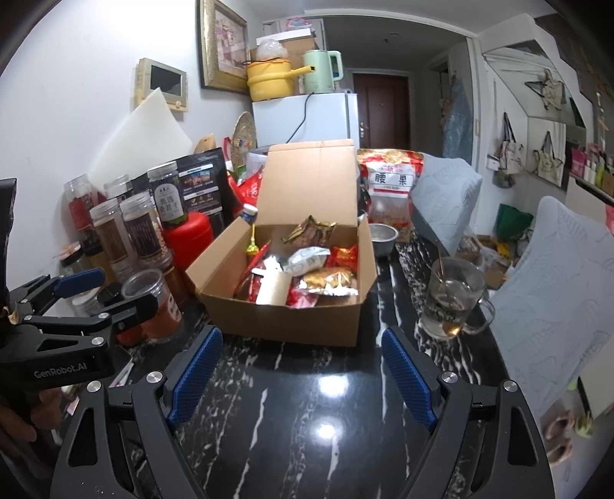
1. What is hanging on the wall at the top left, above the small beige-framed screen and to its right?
It is a picture in an ornate gold-coloured frame.
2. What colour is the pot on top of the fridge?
Yellow
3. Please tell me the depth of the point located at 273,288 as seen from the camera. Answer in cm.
36.8 cm
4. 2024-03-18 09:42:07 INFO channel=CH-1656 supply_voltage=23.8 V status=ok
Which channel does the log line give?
The log line gives channel CH-1656.
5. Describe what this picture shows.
A gripper's blue-padded fingers reach over a black marbled table holding an open cardboard box of wrapped snacks, with jars, a bag and a glass mug around it.
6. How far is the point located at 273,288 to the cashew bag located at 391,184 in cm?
37.7 cm
